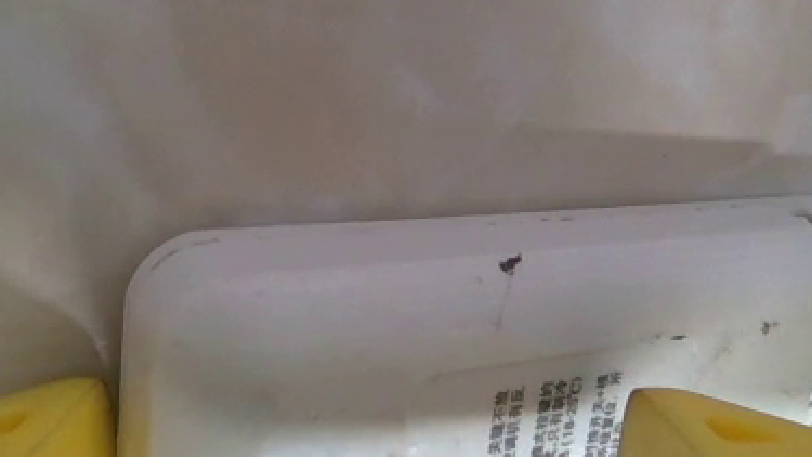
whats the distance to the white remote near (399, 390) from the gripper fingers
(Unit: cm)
0.9cm
